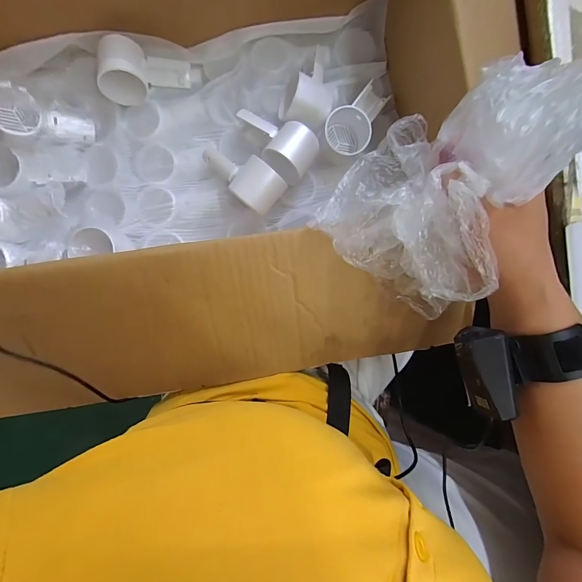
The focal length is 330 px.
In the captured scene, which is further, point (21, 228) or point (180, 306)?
point (21, 228)

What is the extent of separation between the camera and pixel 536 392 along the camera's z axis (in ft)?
0.828

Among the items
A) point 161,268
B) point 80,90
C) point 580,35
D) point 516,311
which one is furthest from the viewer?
point 80,90

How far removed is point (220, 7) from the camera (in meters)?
0.481

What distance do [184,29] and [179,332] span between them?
1.489 feet

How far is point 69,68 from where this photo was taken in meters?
0.448

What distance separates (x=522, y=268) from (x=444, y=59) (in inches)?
9.42

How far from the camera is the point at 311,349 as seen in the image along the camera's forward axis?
36.0 cm

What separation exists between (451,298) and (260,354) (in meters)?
0.189

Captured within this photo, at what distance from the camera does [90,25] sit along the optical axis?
0.442m

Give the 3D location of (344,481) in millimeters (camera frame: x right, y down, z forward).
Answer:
(30, 107, 186)

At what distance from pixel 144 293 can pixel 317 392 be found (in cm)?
20.3

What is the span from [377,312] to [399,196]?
14.3 cm

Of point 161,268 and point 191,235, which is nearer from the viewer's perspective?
point 161,268

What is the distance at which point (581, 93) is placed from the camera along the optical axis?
0.564ft

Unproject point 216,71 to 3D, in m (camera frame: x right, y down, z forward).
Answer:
(-0.106, -0.311, 0.477)

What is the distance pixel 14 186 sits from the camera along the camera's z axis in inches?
15.77

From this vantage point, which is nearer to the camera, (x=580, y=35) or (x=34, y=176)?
(x=580, y=35)

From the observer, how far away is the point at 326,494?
0.569ft

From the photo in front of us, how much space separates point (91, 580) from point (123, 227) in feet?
1.334

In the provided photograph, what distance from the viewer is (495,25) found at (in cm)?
38.4

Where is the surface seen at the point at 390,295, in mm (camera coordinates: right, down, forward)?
(98, 4, 329)

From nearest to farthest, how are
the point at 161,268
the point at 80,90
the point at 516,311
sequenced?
the point at 516,311, the point at 161,268, the point at 80,90
